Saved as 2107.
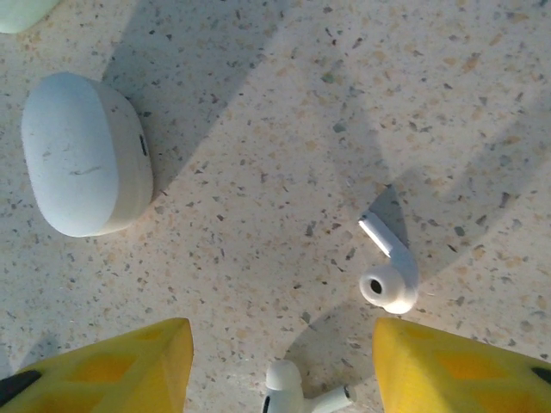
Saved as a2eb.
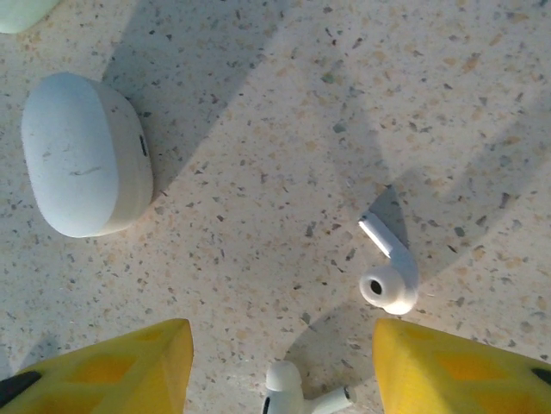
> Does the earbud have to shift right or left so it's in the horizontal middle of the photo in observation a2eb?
left
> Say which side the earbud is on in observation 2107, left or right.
right
